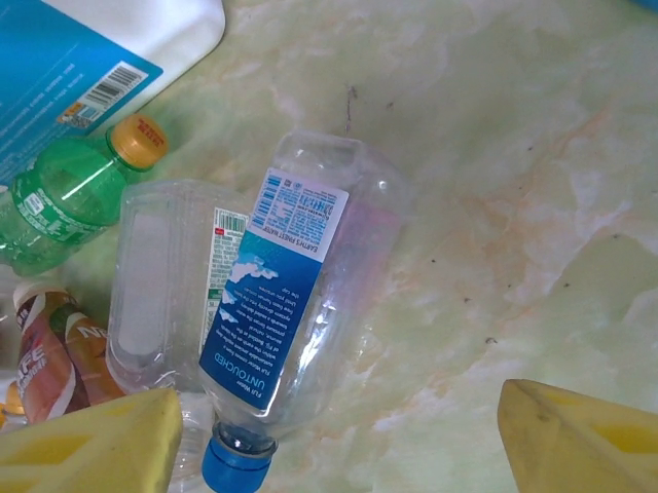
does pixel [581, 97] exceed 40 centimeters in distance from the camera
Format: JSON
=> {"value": false}
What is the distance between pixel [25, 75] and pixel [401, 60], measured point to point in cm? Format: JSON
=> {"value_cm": 21.5}
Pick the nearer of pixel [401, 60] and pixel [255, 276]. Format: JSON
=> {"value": "pixel [255, 276]"}
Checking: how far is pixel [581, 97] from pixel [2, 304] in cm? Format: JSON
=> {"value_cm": 40.7}
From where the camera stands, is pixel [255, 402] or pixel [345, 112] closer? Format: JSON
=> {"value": "pixel [255, 402]"}
